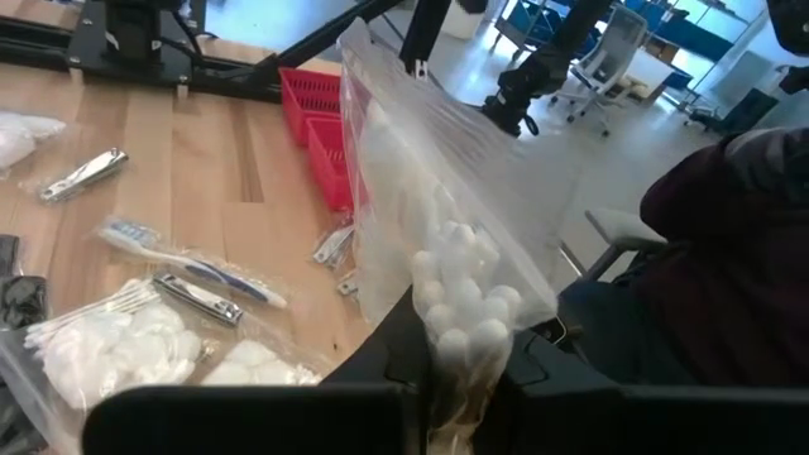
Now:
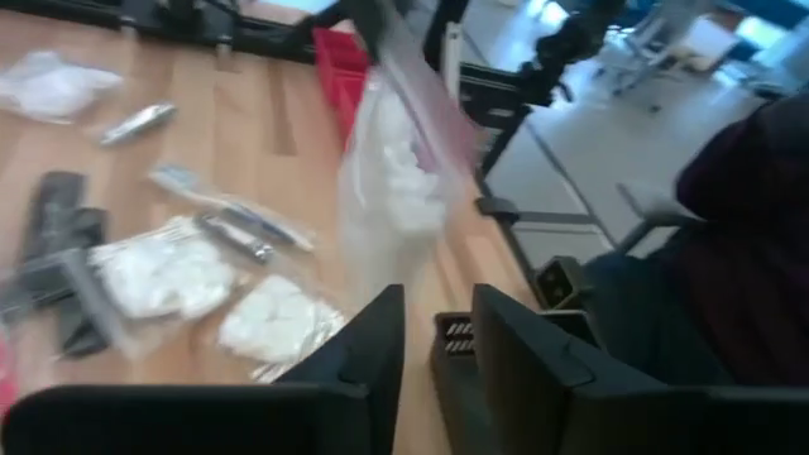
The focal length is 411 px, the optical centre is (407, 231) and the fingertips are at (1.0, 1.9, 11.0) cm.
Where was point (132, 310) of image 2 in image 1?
[78, 398]
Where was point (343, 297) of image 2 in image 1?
[323, 360]
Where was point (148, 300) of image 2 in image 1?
[98, 384]
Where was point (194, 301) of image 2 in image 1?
[153, 380]
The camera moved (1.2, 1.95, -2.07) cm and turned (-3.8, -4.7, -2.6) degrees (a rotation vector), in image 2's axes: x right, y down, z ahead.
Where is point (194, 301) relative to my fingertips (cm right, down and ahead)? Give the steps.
Same point in image 1: (153, 380)
Lens distortion: small
Corrected for the turn = (153, 380) rotated by (3.8, 4.7, 2.6) degrees = (197, 334)
Parallax in y = 334 − 301 = 33 px
Pixels from centre = 334 − 231 = 103 px
Depth = (focal length × move down − pixels from centre × move ahead) ÷ parallax = (411 × 1.95 − 103 × (-2.07)) ÷ 33 = (801.45 − (-213.21)) ÷ 33 = 1014.66 ÷ 33 = 30.7 cm
Right of the camera ≈ -16.1 cm
Down from the camera ≈ 5.3 cm
From the fingertips = (right, down, depth) − fingertips = (-16.1, 5.3, 30.7) − (1.0, 1.9, 11.0) = (-17.1, 3.4, 19.7) cm
If I closed now, would that point be between the fingertips? no
